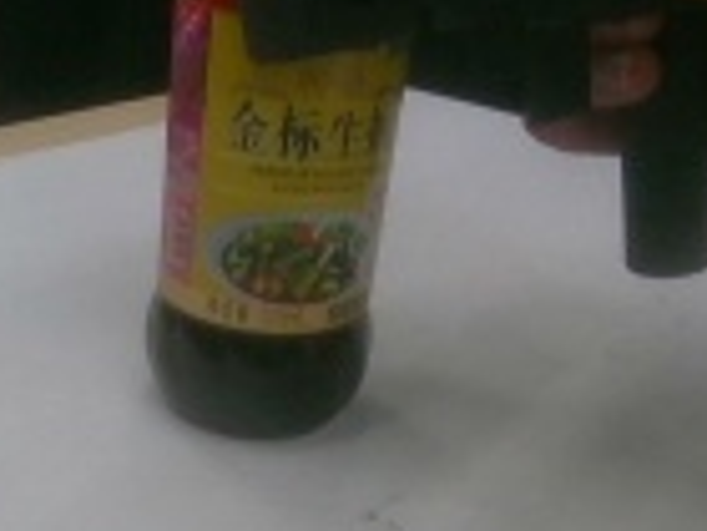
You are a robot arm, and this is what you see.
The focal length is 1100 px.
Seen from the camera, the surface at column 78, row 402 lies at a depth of 0.32 metres.
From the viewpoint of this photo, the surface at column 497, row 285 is 0.44 metres away.
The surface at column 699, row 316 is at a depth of 0.44 metres.
